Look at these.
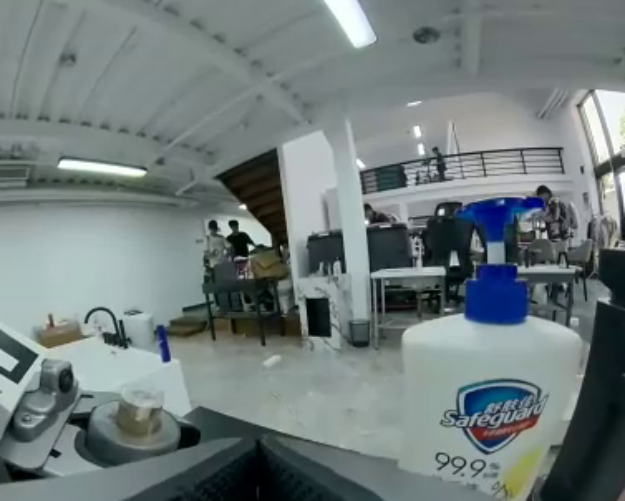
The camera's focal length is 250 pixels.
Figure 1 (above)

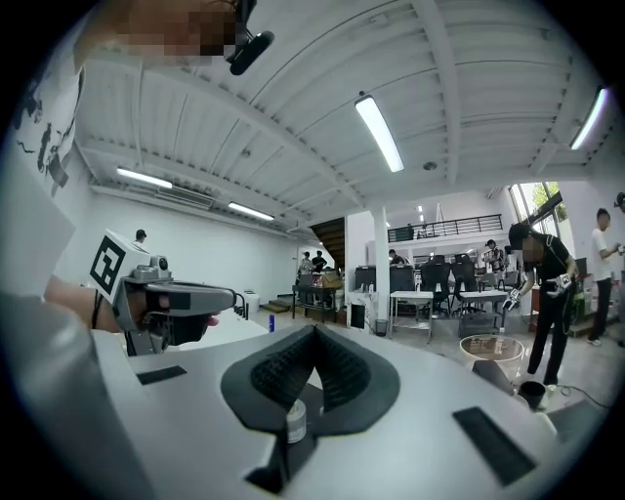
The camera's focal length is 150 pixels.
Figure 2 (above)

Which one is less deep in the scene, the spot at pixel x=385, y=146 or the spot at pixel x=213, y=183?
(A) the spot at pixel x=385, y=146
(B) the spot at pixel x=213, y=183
A
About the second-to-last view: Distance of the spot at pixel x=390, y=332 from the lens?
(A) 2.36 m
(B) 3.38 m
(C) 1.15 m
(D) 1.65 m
B
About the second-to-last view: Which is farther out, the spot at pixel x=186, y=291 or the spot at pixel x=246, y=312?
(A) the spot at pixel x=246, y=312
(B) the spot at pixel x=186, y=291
B
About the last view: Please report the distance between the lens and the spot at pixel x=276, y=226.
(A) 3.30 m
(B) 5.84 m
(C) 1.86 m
B
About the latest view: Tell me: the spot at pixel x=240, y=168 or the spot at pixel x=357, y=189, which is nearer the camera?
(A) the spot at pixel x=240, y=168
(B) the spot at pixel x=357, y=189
A
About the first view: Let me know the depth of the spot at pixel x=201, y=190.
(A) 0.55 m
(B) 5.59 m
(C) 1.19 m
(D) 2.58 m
B
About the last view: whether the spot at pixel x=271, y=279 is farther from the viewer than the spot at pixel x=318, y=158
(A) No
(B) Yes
B
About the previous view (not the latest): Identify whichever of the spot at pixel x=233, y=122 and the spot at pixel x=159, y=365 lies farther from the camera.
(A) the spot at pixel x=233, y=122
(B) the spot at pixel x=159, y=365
A
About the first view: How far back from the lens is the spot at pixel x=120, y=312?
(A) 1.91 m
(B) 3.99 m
B
